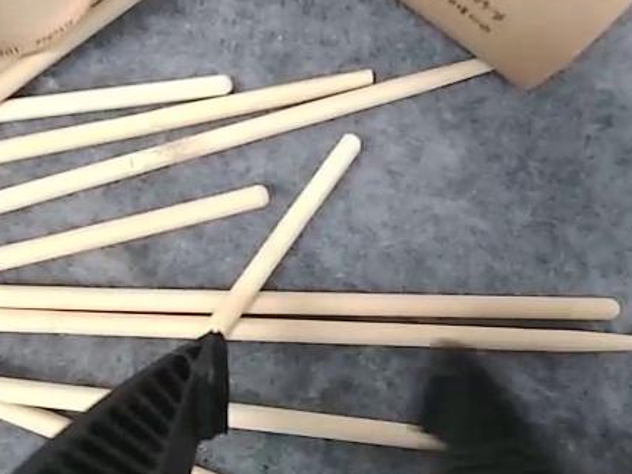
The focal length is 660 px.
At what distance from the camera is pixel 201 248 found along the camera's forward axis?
0.554ft

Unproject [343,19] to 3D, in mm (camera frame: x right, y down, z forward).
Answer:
(8, -61, 189)

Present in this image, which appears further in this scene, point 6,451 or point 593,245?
point 593,245

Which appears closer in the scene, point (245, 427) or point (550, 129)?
point (245, 427)

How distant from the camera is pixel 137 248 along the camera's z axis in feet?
0.547

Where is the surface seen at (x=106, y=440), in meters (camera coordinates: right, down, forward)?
(-0.031, 0.030, 0.097)

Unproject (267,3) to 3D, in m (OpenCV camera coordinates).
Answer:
(-0.014, -0.066, 0.187)

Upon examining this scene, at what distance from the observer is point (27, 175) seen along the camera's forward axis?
0.167 metres

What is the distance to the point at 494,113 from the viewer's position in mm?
187

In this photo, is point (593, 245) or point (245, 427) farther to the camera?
point (593, 245)

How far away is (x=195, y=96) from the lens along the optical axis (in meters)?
0.175

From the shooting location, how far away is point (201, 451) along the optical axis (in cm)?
15.8

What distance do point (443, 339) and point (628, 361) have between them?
48mm

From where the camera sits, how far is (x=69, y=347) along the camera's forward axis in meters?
0.159

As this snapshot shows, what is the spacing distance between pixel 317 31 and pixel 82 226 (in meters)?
0.084

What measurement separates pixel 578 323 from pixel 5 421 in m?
0.144

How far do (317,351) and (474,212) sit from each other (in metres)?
0.056

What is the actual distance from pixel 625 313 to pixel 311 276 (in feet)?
0.266

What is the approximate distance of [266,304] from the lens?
0.165 metres

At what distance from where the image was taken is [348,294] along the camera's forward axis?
16.9cm

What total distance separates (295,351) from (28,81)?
0.099 metres
